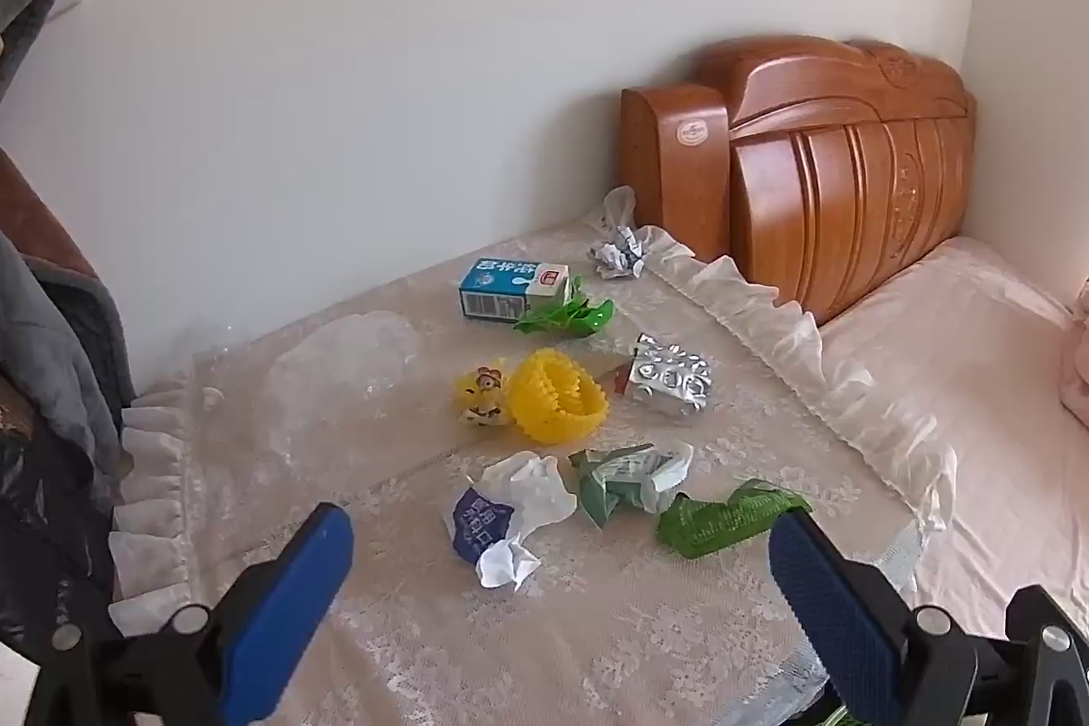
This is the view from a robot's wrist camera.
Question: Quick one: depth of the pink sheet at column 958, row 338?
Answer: Depth: 97.7 cm.

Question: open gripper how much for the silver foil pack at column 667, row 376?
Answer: It measures about 7.5 cm.

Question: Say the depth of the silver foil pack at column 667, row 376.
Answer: Around 44.2 cm.

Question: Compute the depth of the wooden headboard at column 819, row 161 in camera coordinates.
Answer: Approximately 74.3 cm.

